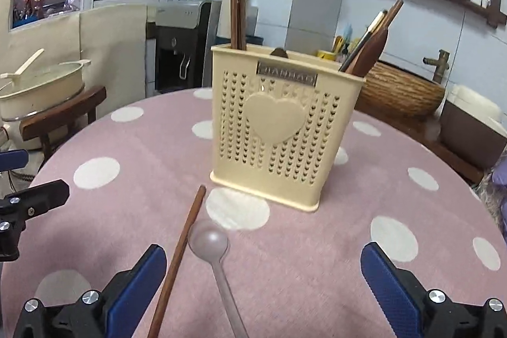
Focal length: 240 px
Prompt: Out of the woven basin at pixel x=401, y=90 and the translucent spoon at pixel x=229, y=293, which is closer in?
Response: the translucent spoon

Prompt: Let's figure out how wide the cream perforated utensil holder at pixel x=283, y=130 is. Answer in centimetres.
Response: 12.9 centimetres

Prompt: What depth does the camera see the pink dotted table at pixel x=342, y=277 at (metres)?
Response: 0.202 metres

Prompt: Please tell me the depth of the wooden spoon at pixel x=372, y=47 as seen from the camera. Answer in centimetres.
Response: 16.4 centimetres

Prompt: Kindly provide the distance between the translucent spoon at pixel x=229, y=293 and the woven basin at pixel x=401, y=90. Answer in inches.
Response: 27.5 inches

